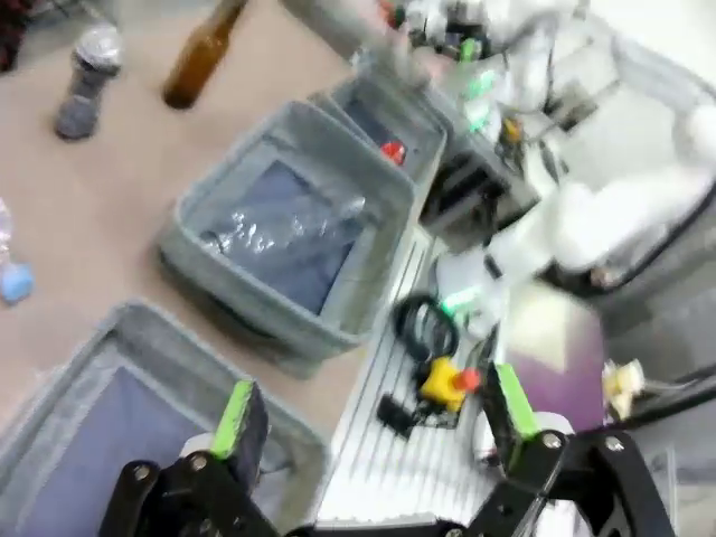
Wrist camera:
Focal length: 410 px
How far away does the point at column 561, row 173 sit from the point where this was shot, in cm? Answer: 228.5 cm.
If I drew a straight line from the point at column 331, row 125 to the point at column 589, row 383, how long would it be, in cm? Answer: 89.6 cm.
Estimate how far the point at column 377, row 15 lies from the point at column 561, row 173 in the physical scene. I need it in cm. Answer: 148.9 cm.
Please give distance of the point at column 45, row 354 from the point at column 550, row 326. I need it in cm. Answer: 106.3 cm.
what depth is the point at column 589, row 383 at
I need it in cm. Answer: 92.1 cm.
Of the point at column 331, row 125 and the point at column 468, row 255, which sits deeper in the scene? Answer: The point at column 468, row 255.
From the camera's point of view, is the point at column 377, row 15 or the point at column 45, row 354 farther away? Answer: The point at column 377, row 15.
